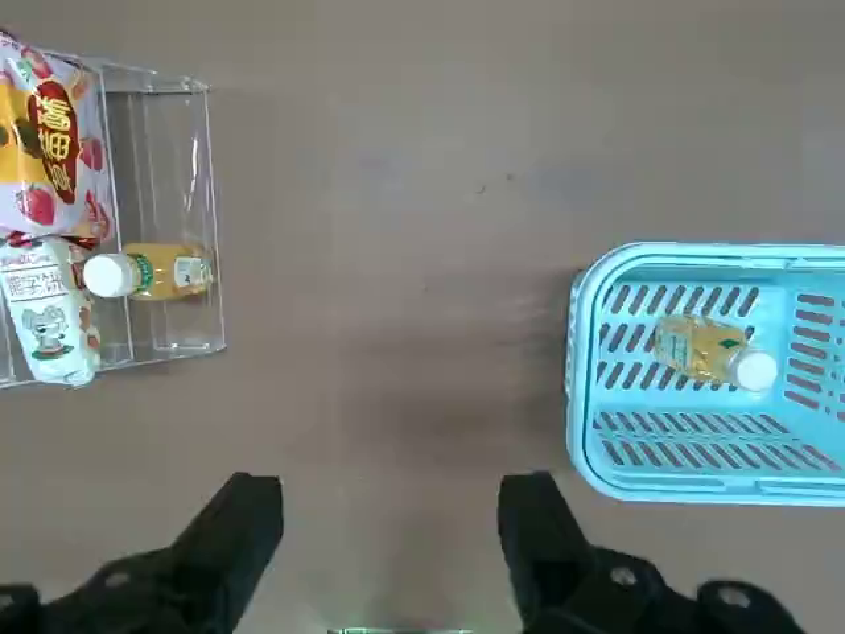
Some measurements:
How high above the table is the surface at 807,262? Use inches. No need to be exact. 7 inches
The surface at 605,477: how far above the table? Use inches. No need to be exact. 7 inches
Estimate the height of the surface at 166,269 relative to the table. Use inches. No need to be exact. 4 inches
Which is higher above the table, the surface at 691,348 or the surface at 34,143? The surface at 34,143
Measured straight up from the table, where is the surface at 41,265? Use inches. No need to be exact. 7 inches
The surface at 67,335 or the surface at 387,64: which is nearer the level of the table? The surface at 387,64
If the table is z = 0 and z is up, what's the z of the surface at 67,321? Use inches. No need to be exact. 6 inches
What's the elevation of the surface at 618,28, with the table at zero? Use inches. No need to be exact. 0 inches
